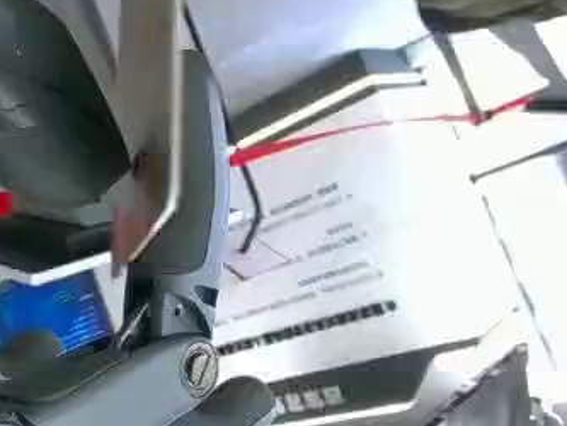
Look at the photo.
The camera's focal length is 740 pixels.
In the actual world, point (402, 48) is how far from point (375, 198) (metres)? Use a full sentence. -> Measured in 3D, the distance from point (402, 48) to point (375, 198) is 1.23 m.
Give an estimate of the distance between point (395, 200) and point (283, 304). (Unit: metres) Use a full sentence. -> Point (395, 200) and point (283, 304) sit about 1.24 m from each other.
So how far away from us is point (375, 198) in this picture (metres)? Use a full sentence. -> In camera coordinates, point (375, 198) has a depth of 5.46 m.
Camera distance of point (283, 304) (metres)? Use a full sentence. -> From the look of it, point (283, 304) is 5.95 m from the camera.
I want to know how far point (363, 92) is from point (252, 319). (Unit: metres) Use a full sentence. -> The distance of point (363, 92) from point (252, 319) is about 2.02 m.
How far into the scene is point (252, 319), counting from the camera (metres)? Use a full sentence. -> Point (252, 319) has a depth from the camera of 6.10 m.
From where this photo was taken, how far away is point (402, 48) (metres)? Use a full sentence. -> Looking through the camera, point (402, 48) is about 5.86 m away.
